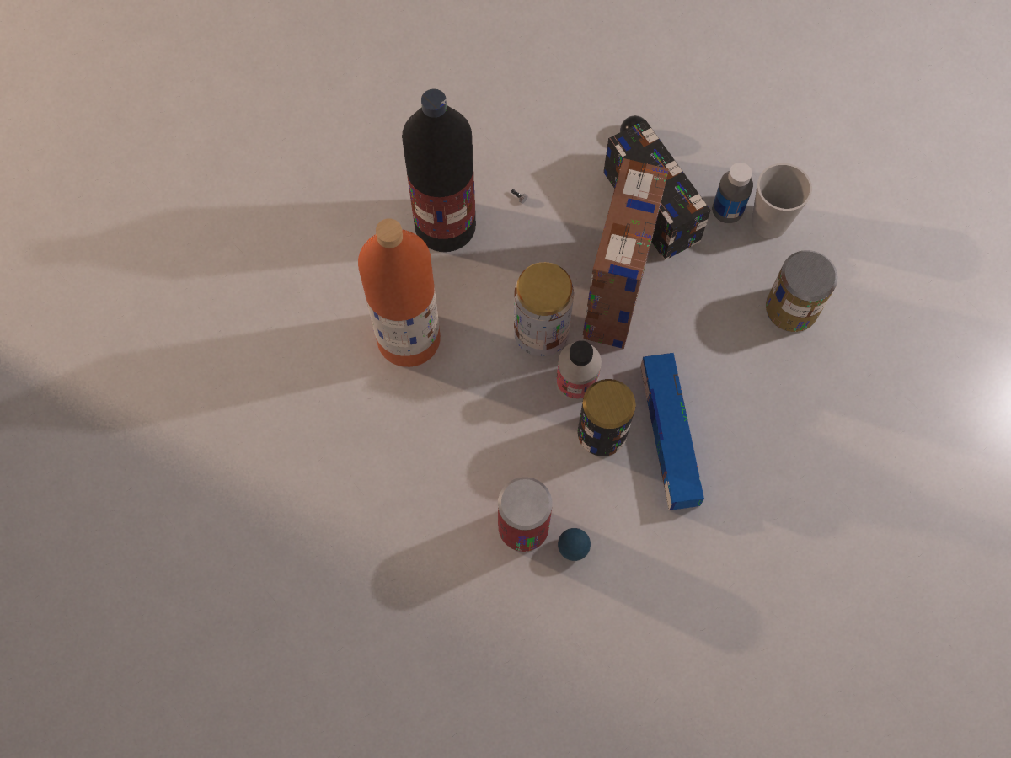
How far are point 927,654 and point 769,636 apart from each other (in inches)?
7.76

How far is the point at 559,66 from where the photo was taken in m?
1.833

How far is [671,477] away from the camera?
1560 mm

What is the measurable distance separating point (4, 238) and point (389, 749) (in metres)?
0.904

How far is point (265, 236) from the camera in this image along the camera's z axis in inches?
68.03

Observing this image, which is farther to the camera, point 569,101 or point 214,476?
point 569,101

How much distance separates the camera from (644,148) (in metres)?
1.674

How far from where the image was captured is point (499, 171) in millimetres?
1767

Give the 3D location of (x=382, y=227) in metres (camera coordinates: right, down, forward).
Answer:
(-0.141, -0.173, 1.382)

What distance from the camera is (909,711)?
1490mm

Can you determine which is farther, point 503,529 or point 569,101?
point 569,101

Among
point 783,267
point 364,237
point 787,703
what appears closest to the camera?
point 787,703

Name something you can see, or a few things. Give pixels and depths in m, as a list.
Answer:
- bottle (577, 370): 1.554 m

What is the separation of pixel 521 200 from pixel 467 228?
0.341 feet

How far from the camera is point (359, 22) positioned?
6.111 feet

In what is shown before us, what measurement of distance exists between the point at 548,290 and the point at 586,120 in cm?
38.5

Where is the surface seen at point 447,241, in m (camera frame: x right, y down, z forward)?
(-0.081, -0.192, 1.689)

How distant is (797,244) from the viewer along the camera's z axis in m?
1.724
